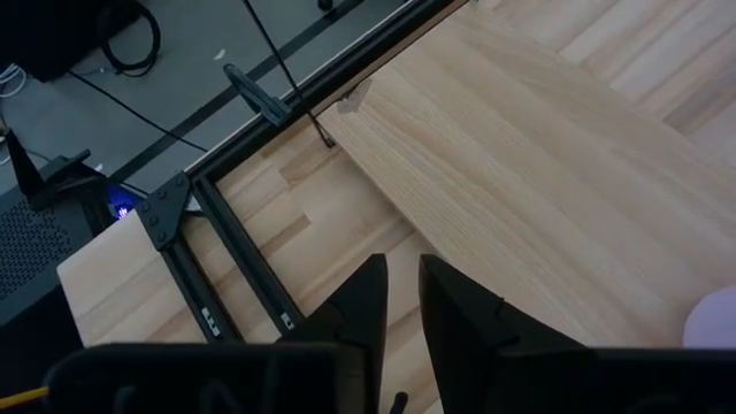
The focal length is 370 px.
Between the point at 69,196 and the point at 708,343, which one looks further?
the point at 69,196

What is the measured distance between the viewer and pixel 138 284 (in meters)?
0.348

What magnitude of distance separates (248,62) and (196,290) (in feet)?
4.876

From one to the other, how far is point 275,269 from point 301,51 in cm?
142.5

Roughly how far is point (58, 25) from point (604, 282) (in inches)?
87.40

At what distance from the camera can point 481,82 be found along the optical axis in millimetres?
326

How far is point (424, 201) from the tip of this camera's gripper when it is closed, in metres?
0.191

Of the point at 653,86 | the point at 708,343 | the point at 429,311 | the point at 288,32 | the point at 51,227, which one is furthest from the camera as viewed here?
the point at 288,32

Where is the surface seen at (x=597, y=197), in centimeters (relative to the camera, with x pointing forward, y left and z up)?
(27.1, -16.6, 1.0)

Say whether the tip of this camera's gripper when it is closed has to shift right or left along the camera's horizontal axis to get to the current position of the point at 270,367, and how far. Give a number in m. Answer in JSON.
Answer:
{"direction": "left", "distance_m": 0.019}

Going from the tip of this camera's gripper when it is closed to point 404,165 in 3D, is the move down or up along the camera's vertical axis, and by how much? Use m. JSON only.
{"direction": "up", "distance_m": 0.057}

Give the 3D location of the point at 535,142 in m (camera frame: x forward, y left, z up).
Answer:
(0.296, -0.132, 0.055)

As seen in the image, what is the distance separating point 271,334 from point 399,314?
0.357 ft

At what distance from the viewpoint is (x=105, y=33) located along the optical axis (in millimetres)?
1693

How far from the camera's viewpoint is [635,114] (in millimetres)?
288

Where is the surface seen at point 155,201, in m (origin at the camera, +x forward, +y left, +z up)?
(0.365, 0.212, 0.008)

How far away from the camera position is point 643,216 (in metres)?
0.260

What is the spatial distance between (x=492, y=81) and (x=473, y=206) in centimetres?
12.0

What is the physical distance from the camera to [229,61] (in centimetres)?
161.0

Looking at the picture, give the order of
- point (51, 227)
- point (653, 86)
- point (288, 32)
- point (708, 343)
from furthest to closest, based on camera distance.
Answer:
point (288, 32) > point (51, 227) > point (653, 86) > point (708, 343)

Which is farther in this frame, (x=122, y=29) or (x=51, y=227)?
(x=122, y=29)

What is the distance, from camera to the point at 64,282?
1.226 ft

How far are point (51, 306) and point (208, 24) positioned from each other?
61.09 inches

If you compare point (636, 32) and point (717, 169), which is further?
point (636, 32)

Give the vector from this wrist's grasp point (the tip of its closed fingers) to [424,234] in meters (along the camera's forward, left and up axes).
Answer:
(0.177, -0.031, 0.001)

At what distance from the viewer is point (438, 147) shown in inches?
12.23

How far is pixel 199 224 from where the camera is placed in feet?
1.184
